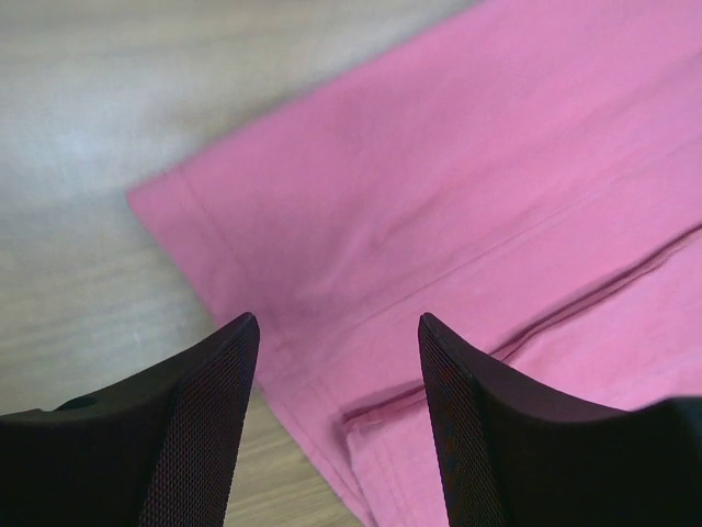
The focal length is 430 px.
**The salmon-pink shirt seen at <440, 166> within 20 cm of the fingers' ends? Return JSON.**
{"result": true}

